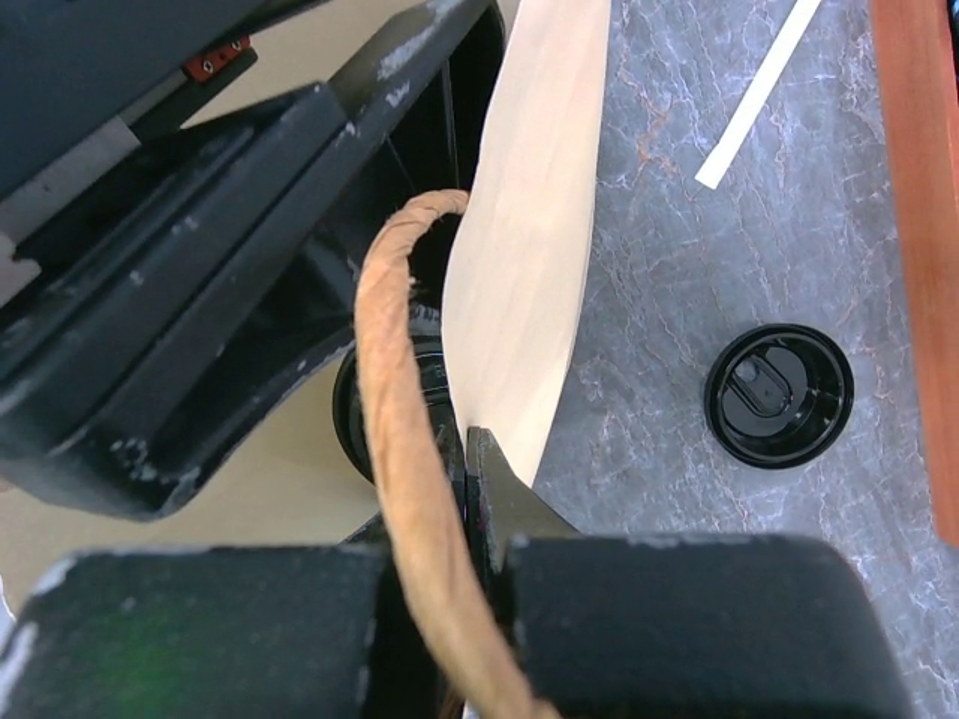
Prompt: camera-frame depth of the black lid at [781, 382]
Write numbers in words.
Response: Thirty-seven centimetres

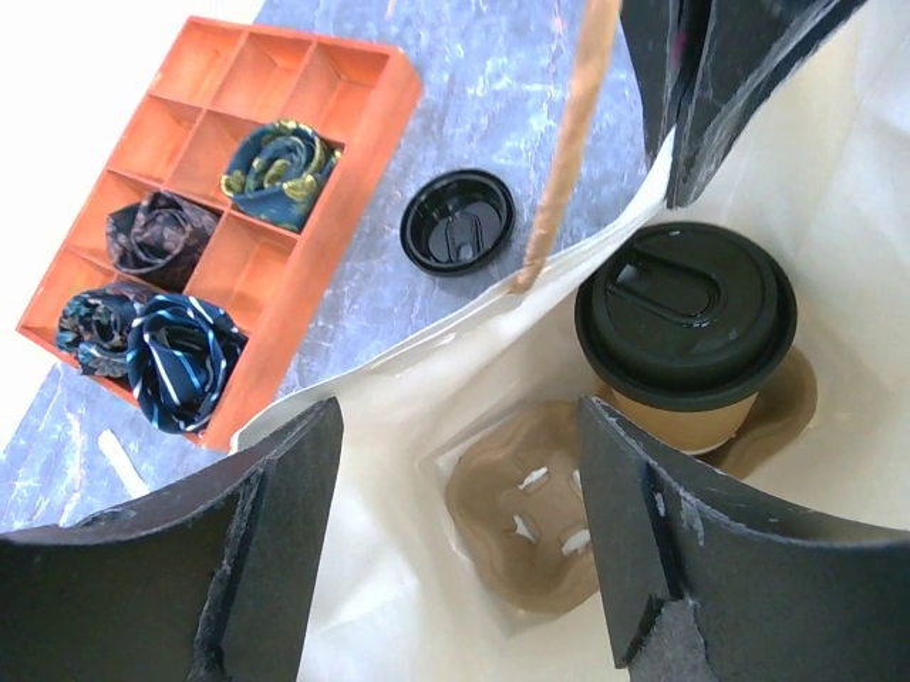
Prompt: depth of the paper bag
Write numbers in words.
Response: Twenty-one centimetres

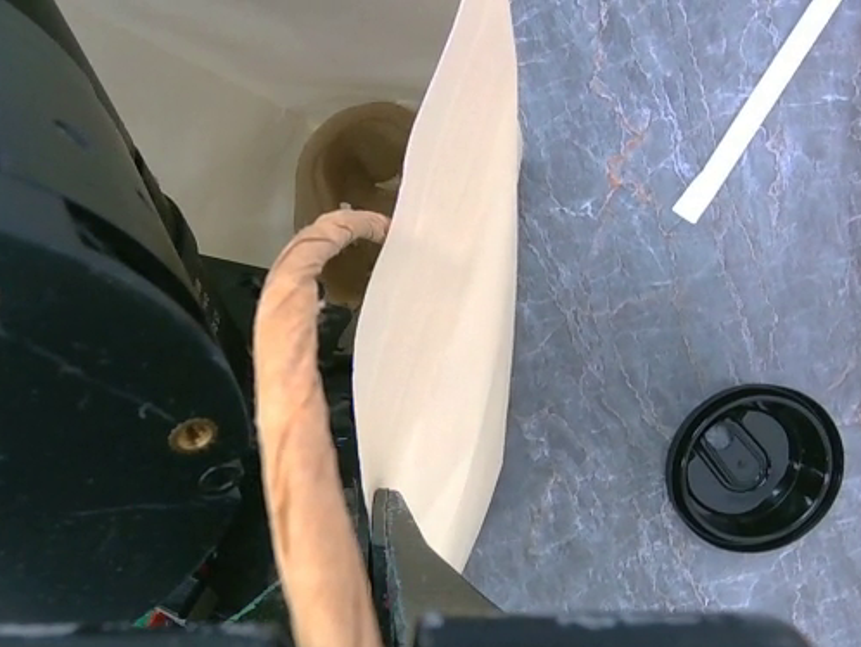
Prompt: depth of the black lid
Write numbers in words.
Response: Thirty-six centimetres

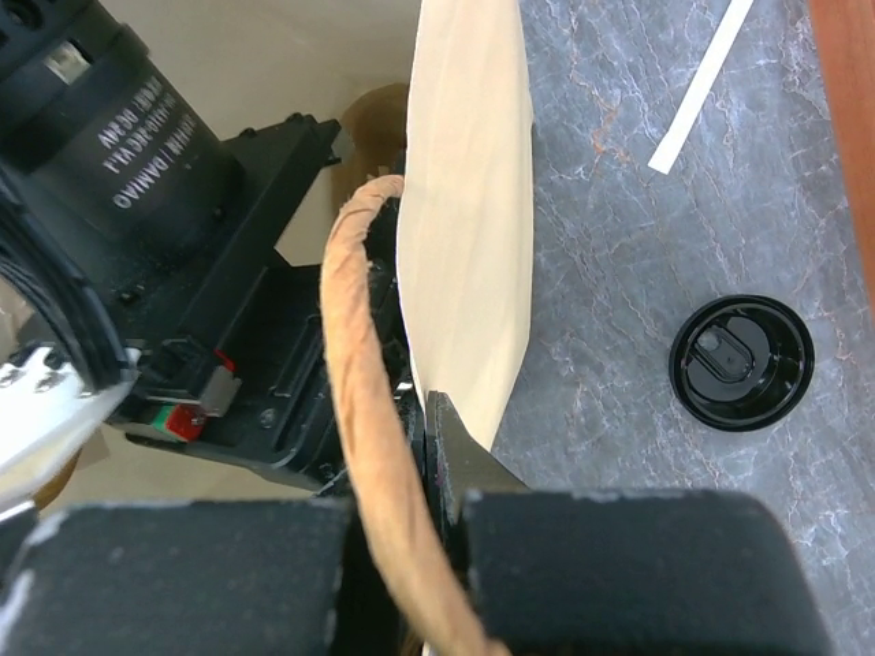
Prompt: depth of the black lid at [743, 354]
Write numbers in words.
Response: Thirty-six centimetres

